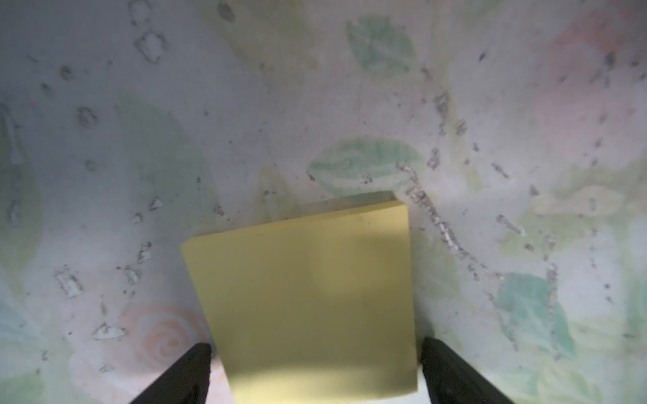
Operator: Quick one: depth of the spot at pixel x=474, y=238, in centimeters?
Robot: 8.1 centimeters.
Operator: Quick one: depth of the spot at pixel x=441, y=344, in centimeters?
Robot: 8.7 centimeters.
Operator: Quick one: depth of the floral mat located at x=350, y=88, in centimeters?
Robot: 6.9 centimeters.
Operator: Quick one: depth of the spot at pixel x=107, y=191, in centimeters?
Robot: 7.9 centimeters.
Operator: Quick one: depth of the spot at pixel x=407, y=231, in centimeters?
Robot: 7.5 centimeters.
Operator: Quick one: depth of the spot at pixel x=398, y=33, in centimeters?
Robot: 6.4 centimeters.
